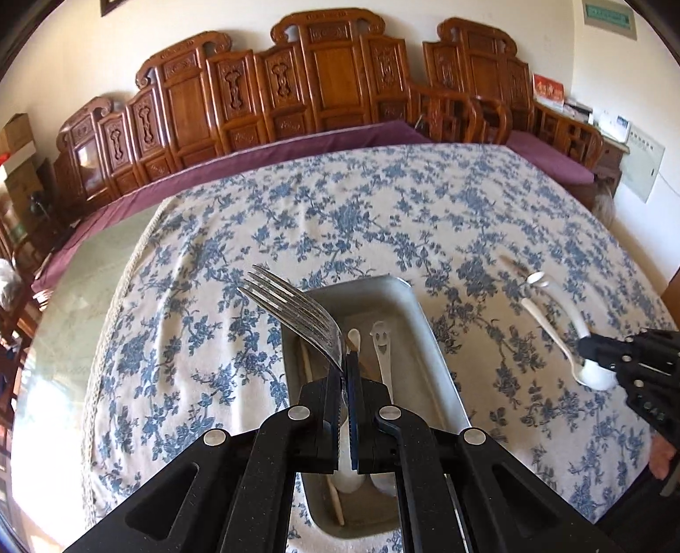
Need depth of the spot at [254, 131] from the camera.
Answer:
I'd estimate 108.6 cm.
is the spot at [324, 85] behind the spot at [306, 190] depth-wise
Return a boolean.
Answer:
true
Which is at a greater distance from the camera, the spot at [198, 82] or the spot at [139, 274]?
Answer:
The spot at [198, 82] is the farther one.
